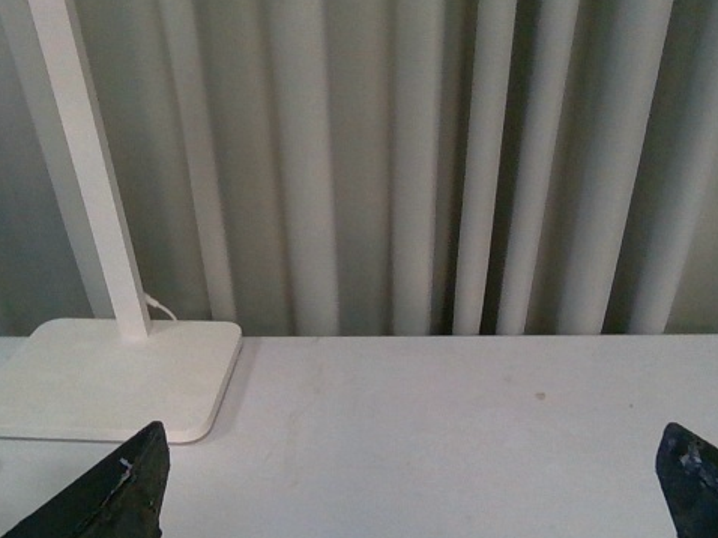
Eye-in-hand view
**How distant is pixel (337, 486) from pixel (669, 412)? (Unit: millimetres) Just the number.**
286

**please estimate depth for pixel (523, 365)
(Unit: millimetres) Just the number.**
555

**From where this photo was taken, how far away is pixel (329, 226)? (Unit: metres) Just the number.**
0.585

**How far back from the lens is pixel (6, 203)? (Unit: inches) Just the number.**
23.5

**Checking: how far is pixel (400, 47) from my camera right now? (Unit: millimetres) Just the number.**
510

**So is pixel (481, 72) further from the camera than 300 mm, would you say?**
yes

